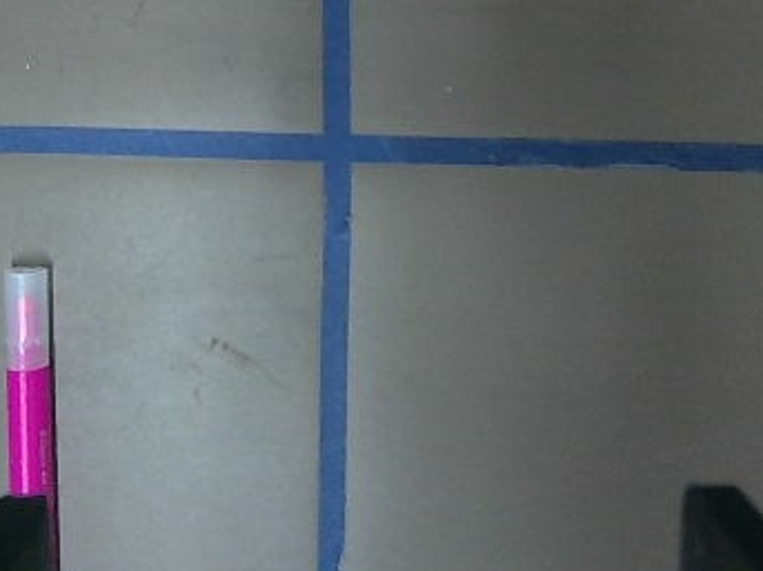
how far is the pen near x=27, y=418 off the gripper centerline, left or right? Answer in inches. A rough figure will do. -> left by 4
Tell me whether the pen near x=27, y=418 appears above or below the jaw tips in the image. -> above
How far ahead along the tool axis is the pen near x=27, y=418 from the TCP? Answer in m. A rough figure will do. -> 0.19
